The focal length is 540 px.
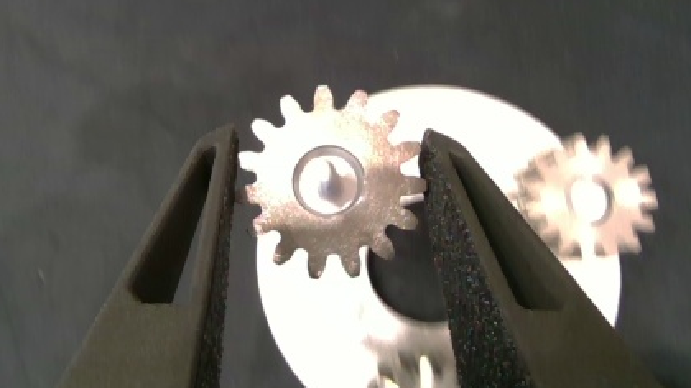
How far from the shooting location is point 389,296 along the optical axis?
215mm

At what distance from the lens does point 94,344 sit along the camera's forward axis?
69mm

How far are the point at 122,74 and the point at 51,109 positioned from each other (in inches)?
1.42

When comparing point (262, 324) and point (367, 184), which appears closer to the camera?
point (367, 184)

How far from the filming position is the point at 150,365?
0.220 ft

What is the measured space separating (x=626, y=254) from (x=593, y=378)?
163 mm

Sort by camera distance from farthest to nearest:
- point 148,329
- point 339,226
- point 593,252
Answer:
1. point 593,252
2. point 339,226
3. point 148,329

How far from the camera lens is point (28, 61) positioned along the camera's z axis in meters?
0.227

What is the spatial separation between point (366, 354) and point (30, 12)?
213 mm

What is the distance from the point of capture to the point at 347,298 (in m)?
0.209

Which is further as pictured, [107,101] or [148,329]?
[107,101]

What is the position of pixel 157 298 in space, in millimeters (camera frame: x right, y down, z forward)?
(-29, 16, 82)

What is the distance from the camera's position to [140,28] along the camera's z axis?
22.8 centimetres

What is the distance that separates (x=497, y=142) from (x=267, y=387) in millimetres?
132

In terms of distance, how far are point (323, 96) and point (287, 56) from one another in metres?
0.120

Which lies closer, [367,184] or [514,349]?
[514,349]

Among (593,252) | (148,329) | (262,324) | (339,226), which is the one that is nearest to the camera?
(148,329)

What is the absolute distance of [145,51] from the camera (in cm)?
22.7

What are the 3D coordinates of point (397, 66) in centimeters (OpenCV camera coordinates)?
(2.1, -5.4, 22.5)

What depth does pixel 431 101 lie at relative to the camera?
8.53 inches

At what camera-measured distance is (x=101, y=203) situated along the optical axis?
22.1cm

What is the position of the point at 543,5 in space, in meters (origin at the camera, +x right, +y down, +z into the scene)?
(0.082, -0.078, 0.227)

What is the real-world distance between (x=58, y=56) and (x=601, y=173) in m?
0.225
